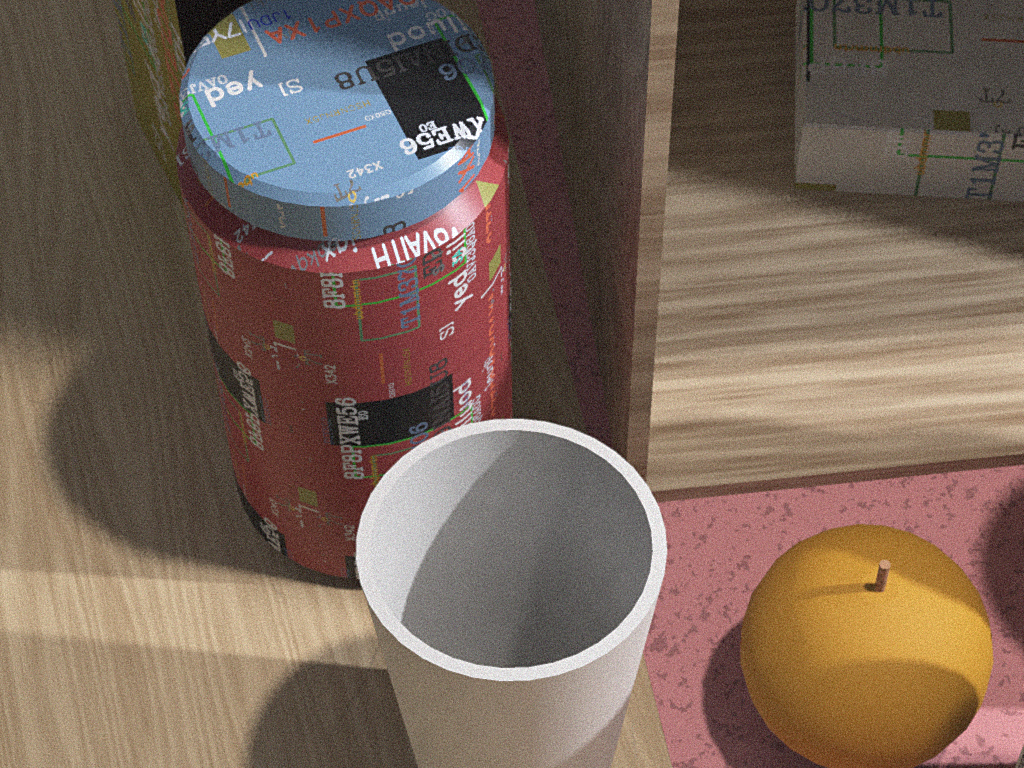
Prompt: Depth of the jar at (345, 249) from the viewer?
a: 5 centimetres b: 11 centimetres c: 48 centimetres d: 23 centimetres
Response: c

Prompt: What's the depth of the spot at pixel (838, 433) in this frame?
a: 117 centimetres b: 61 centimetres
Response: b

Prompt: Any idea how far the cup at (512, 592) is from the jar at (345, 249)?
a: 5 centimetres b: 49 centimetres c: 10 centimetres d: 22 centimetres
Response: c

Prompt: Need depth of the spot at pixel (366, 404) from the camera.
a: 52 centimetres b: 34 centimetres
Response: a

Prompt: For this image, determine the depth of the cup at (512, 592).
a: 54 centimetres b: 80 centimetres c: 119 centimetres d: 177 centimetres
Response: a

